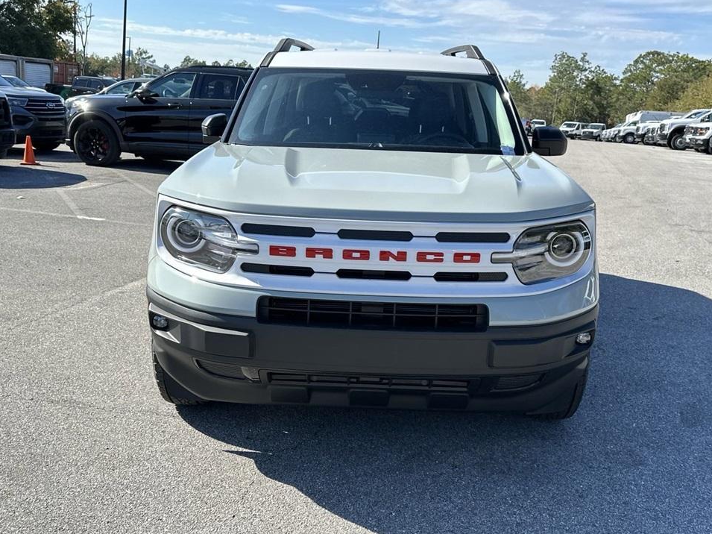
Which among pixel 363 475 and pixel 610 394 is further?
pixel 610 394

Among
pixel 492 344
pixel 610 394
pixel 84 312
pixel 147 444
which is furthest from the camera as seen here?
pixel 84 312

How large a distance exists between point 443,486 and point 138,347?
7.19 feet

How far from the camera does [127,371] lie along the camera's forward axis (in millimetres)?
3908

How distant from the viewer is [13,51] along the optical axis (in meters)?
54.0

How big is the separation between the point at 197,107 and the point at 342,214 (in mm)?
10108

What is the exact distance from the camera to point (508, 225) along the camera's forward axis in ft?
8.79

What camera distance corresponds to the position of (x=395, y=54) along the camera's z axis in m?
4.88

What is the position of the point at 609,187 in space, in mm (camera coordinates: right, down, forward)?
(4994, -1565, 13683)

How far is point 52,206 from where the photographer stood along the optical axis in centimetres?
853

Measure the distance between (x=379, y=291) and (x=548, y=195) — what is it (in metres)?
0.86

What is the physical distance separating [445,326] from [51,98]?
13.2m

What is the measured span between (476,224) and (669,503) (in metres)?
1.40

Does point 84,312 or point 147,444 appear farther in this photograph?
point 84,312

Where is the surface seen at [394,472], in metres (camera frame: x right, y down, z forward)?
(0.16, 0.89, 3.02)

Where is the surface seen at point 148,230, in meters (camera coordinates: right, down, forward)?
(-2.26, -0.40, 7.56)

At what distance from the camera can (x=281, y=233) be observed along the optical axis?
2686mm

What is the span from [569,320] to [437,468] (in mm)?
886

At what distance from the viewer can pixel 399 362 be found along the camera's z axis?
265cm

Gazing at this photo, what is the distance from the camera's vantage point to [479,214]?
8.81 ft

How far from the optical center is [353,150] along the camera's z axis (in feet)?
12.3

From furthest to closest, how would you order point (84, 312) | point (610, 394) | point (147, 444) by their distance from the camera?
point (84, 312)
point (610, 394)
point (147, 444)
